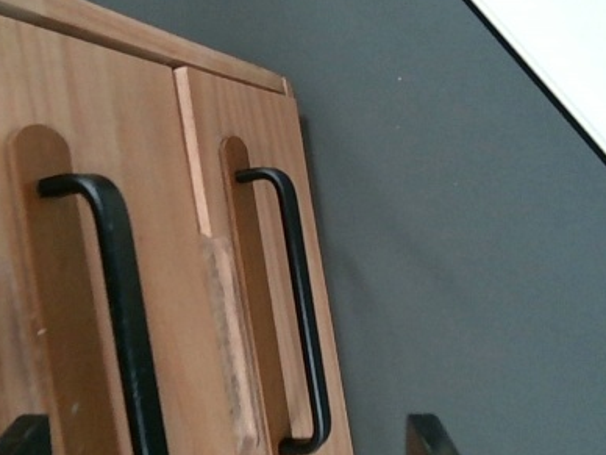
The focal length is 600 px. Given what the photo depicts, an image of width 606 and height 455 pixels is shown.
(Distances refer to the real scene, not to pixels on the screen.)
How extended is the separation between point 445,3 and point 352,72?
0.266 ft

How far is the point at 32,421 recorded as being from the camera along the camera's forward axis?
132 millimetres

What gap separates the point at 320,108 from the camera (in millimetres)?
471

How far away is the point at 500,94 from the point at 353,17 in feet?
0.402

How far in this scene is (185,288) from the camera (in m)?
0.294

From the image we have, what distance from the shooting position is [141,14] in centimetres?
52.7

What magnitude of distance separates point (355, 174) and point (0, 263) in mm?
307

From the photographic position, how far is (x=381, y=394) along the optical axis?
47.4 centimetres

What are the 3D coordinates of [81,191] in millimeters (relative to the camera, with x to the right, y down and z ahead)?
(-79, -13, 210)

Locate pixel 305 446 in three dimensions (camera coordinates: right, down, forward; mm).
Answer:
(1, 126, 348)

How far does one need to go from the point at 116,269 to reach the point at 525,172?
12.09 inches

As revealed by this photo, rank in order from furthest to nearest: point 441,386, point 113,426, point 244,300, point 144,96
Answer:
point 441,386 → point 244,300 → point 144,96 → point 113,426

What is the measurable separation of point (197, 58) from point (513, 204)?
235mm

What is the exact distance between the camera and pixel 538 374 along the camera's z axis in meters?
0.428

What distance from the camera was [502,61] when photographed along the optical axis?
1.372ft

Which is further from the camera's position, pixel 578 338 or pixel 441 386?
pixel 441 386

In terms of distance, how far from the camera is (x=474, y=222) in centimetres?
43.5

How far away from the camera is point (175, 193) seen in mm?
299

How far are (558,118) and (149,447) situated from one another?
33.6cm

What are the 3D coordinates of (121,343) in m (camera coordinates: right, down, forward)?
(-0.064, 0.041, 0.208)

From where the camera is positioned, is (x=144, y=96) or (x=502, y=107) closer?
(x=144, y=96)

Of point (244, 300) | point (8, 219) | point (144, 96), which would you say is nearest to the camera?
point (8, 219)

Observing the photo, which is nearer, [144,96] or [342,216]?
[144,96]
